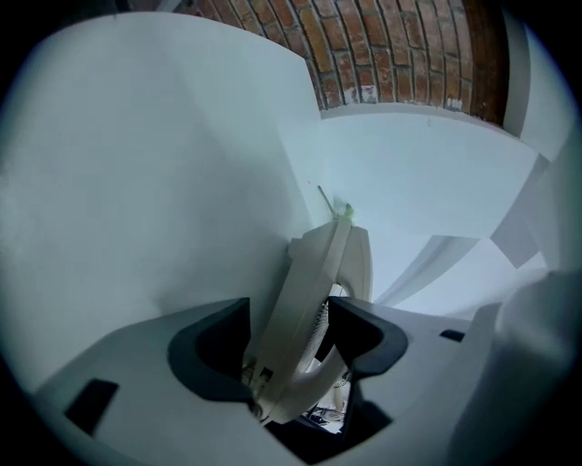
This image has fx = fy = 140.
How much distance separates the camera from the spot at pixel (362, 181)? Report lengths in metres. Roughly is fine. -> 0.37 m
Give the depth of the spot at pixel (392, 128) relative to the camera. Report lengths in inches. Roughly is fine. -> 9 in
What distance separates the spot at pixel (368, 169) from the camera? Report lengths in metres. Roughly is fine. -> 0.33 m
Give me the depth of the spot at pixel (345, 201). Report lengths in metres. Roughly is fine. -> 0.43 m
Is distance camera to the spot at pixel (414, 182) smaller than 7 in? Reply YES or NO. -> NO
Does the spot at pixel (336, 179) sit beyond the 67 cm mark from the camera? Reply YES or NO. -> NO
